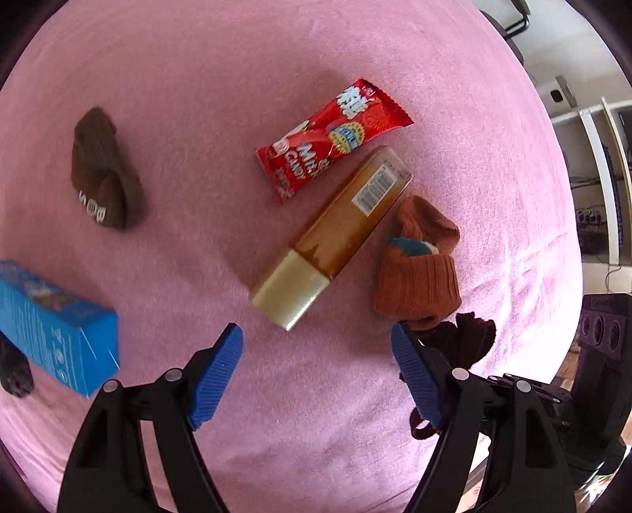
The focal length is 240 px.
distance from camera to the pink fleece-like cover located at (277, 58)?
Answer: 12.9 centimetres
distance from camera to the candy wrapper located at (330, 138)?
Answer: 12.3 centimetres
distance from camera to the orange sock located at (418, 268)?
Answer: 11.7 centimetres
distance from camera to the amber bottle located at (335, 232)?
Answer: 12.2 centimetres
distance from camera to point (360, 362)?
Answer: 15.6 centimetres
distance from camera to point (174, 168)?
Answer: 12.1 centimetres
